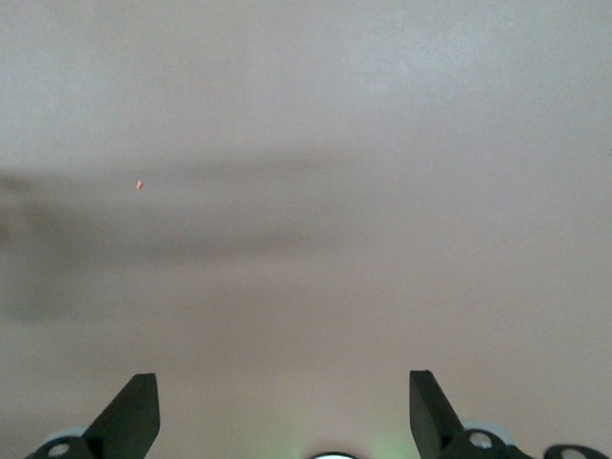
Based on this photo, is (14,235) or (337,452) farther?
(337,452)

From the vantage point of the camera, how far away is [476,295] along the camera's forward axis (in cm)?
62.5

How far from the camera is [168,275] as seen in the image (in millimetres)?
664

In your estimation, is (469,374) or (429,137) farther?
(469,374)

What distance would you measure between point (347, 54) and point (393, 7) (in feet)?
0.257

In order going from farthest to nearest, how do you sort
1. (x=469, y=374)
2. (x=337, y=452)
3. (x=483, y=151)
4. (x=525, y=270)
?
(x=337, y=452) > (x=469, y=374) > (x=525, y=270) > (x=483, y=151)

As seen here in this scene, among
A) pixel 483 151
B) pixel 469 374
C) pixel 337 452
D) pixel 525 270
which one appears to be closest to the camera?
pixel 483 151

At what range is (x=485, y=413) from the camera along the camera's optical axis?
68.2 cm

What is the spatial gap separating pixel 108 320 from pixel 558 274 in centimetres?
69.5

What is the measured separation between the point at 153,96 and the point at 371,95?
11.68 inches

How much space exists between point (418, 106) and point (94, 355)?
64.9 centimetres

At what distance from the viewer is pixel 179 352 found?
0.703 m

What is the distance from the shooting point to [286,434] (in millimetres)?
731

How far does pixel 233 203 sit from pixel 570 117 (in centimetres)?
46.8

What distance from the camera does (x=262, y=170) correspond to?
1.972 ft

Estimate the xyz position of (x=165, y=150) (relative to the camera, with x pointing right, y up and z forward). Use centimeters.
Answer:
(-19.9, 11.2, 60.6)

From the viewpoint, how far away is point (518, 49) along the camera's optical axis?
52.4cm

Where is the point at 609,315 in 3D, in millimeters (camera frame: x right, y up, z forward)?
(444, -125, 614)

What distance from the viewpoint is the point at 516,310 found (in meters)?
0.626

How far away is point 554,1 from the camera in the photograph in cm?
50.5

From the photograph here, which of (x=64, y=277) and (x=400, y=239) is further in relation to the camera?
(x=64, y=277)

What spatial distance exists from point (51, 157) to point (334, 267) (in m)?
0.447

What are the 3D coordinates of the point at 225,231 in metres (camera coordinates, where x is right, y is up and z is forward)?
(-0.119, -0.002, 0.633)
